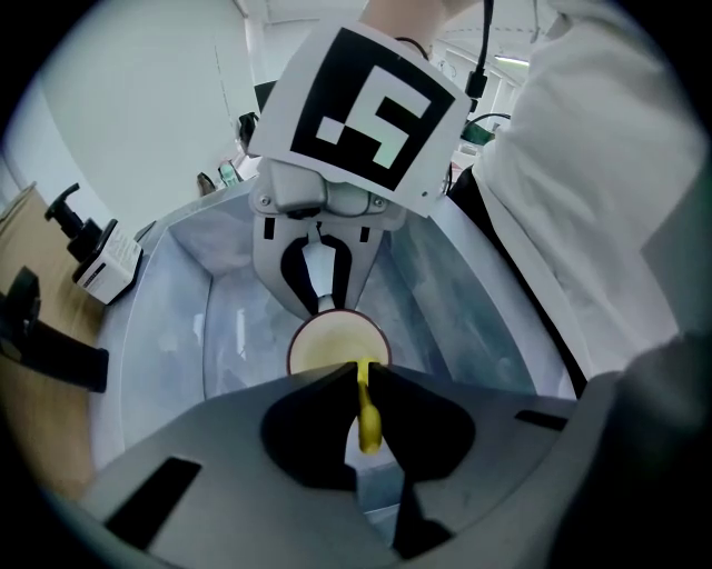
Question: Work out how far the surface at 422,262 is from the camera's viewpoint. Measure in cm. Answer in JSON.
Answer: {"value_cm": 19.6}

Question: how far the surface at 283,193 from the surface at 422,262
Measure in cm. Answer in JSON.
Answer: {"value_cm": 16.6}

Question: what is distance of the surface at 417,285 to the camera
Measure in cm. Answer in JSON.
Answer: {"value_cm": 22.1}

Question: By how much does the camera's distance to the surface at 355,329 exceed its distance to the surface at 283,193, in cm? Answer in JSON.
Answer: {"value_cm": 5.7}

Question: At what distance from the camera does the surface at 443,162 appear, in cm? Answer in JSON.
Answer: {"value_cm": 8.0}

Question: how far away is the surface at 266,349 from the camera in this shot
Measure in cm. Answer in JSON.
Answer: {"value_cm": 20.8}

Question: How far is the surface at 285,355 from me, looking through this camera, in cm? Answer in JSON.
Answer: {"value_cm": 20.5}

